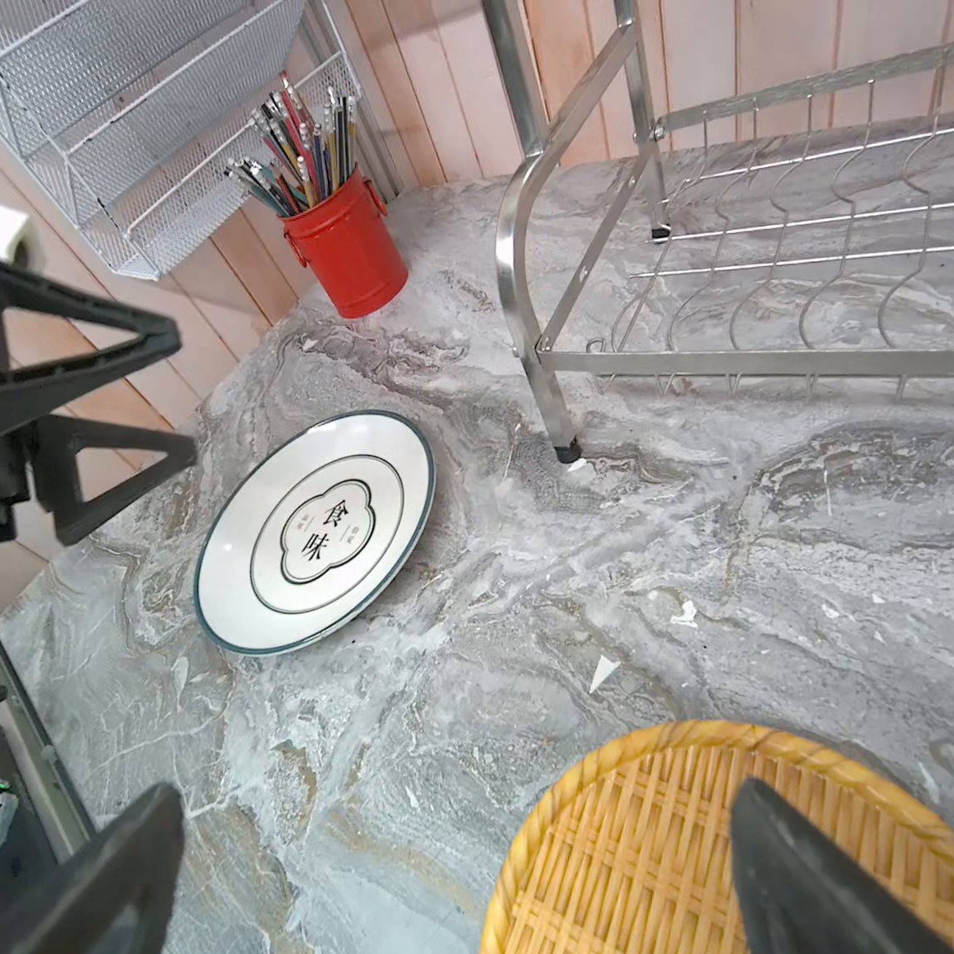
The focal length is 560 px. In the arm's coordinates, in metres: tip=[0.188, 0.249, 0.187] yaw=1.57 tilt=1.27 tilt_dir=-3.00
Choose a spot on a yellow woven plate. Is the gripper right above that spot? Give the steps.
Yellow woven plate: pixel (612, 911)
Going straight down, the gripper lands at: (635, 950)
Offset right in the picture ≈ -0.005 m
Offset up in the picture ≈ 0.011 m
Picture right, in the arm's axes = (cos(yaw), sin(yaw)) = (cos(1.57), sin(1.57)) = (0.001, 1.000)
Picture up, in the arm's axes = (-sin(yaw), cos(yaw)) = (-1.000, 0.001)
Move = offset right · picture right + offset up · picture up = -0.005 · (0.001, 1.000) + 0.011 · (-1.000, 0.001) = (-0.011, -0.005) m
Target = tip + move = (0.188, 0.249) + (-0.011, -0.005) = (0.177, 0.244) m
Distance to move = √((-0.011)² + (-0.005)²) = 0.012 m
Lined up (within 0.02 m)? 0.012 < 0.02, so yes
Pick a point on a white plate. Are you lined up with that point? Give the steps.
White plate: pixel (317, 528)
Going straight down, the gripper lands at: (635, 950)
Offset right in the picture ≈ -0.184 m
Offset up in the picture ≈ 0.255 m
Picture right, in the arm's axes = (cos(yaw), sin(yaw)) = (cos(1.57), sin(1.57)) = (0.001, 1.000)
Picture up, in the arm's axes = (-sin(yaw), cos(yaw)) = (-1.000, 0.001)
Move = offset right · picture right + offset up · picture up = -0.184 · (0.001, 1.000) + 0.255 · (-1.000, 0.001) = (-0.255, -0.184) m
Target = tip + move = (0.188, 0.249) + (-0.255, -0.184) = (-0.067, 0.065) m
Distance to move = √((-0.255)² + (-0.184)²) = 0.314 m
Lined up (within 0.02 m)? 0.314 ≥ 0.02, so no
